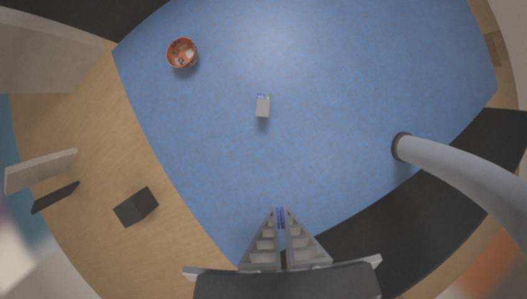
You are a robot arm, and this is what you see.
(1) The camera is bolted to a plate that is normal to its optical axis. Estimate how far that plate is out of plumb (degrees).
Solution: 79°
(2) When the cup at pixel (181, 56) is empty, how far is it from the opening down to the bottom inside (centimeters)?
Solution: 4.8 cm
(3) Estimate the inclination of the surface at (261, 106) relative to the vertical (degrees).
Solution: 90°
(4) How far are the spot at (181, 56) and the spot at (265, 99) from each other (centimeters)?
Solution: 26.6 cm
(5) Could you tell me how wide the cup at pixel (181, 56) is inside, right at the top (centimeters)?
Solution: 7.4 cm
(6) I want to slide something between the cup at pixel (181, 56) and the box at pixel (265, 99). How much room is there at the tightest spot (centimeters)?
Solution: 18.0 cm
